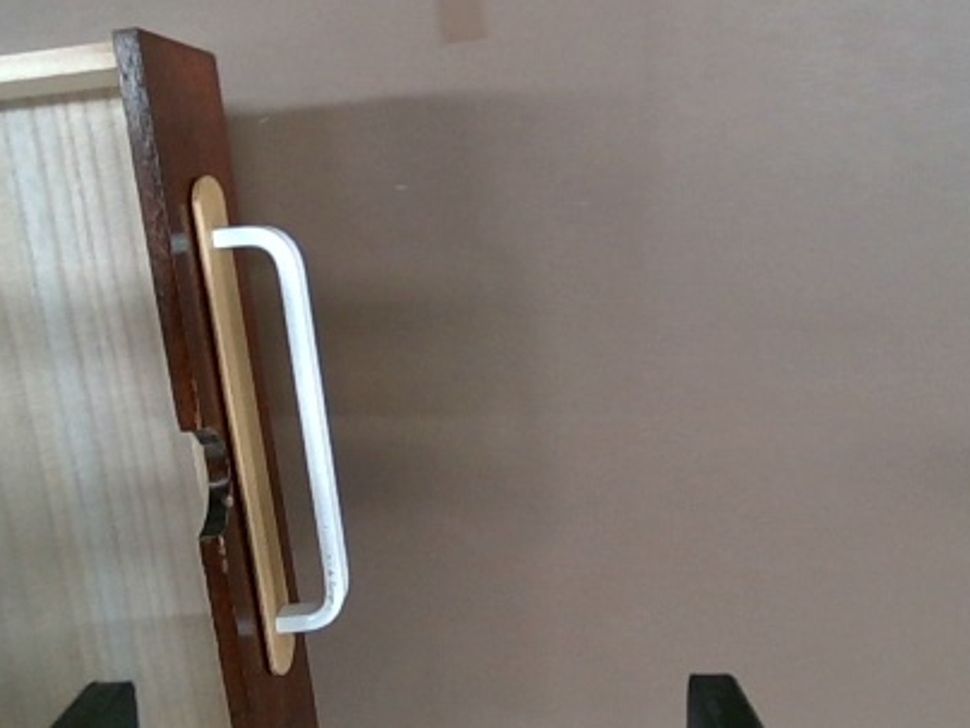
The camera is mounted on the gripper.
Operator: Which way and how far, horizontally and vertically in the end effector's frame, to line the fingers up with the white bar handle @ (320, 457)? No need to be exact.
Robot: left 47 mm / down 23 mm
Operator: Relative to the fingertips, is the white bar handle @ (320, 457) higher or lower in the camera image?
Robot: higher
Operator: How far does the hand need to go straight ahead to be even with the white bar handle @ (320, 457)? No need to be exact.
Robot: 198 mm
